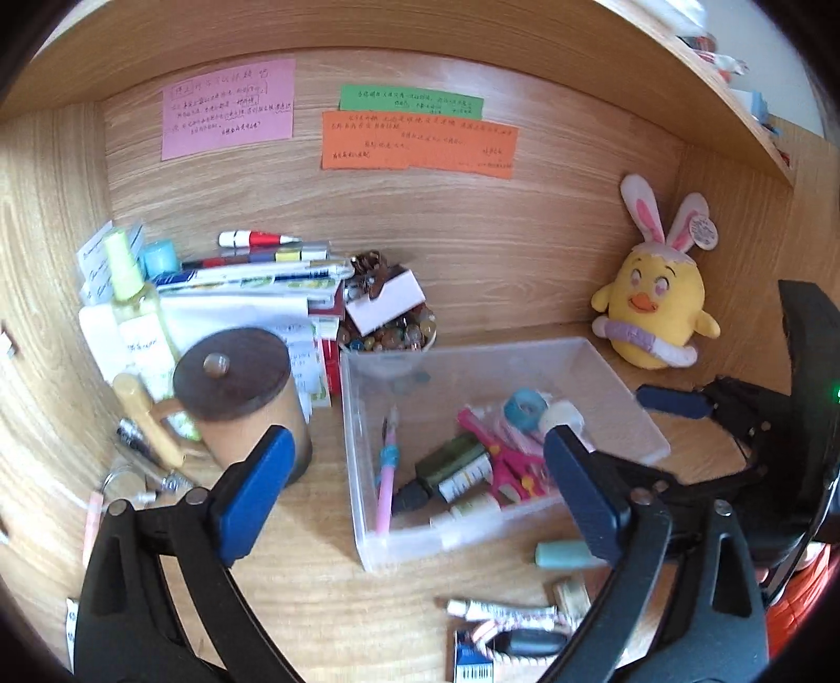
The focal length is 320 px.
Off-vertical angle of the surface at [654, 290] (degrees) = 21
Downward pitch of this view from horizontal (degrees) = 37
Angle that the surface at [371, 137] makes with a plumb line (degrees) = 0
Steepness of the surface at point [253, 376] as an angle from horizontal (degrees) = 3
